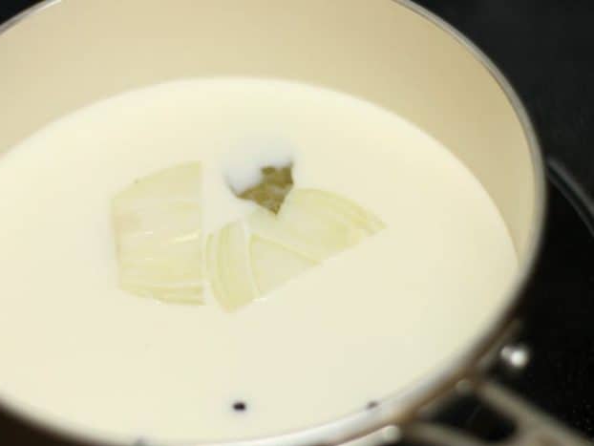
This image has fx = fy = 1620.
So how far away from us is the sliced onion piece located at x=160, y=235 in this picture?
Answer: 0.459 meters
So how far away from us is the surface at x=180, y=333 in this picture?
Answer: 0.431 meters
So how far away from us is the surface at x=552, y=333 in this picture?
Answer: 0.452 meters
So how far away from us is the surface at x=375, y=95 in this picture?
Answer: 0.512 meters
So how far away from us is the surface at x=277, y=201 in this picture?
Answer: 0.470 meters
